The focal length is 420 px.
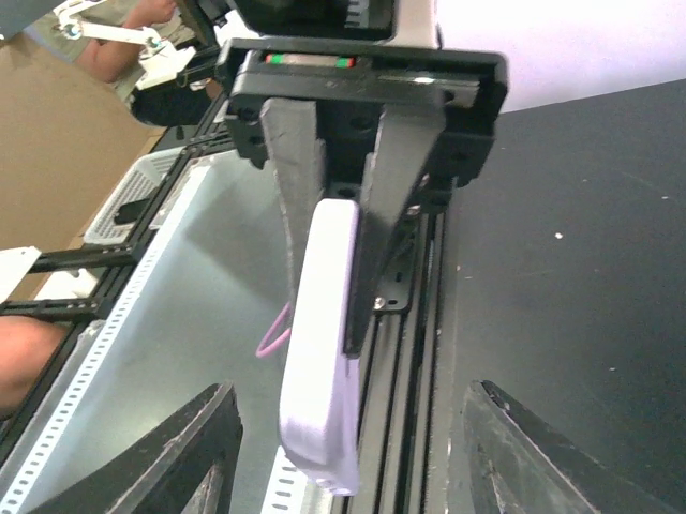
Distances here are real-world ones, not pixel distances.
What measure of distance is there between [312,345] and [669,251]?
17.88 inches

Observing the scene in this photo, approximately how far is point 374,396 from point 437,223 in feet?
0.777

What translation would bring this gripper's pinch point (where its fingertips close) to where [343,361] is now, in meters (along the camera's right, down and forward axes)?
(-0.002, -0.008, 0.006)

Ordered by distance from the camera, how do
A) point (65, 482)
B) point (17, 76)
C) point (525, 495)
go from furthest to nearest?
point (17, 76) > point (65, 482) > point (525, 495)

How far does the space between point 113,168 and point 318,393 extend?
3618mm

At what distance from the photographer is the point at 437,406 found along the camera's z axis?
0.401m

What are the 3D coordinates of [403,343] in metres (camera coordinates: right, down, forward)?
(0.071, 0.092, 0.458)

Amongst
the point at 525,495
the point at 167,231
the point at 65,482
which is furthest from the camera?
the point at 167,231

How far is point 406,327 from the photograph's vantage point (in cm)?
46.5

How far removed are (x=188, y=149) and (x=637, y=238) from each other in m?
0.870

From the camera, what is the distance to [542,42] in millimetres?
602

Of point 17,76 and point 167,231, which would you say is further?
point 17,76

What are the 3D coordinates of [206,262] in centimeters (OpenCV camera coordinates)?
(-21.2, 0.7, 67.1)

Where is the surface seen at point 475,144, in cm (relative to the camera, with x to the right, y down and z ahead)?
(5.0, -4.2, 15.4)

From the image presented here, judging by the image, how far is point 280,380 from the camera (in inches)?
19.04

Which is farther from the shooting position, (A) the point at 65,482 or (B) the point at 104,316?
(B) the point at 104,316

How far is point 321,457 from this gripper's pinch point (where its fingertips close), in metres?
0.013

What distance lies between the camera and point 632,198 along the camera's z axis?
0.458 m

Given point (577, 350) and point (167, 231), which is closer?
point (577, 350)

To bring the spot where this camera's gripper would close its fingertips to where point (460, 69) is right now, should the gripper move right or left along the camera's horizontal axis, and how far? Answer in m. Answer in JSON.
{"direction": "right", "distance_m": 0.039}

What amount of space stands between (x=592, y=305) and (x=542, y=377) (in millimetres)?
89

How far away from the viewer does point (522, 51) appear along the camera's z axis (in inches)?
24.35

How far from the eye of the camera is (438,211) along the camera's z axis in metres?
0.185

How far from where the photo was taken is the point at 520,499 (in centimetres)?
7.2

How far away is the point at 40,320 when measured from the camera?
2.370ft

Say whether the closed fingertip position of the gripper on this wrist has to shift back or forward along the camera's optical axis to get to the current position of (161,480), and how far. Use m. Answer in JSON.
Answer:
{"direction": "back", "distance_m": 0.037}

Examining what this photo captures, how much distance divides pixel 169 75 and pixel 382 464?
125.4cm
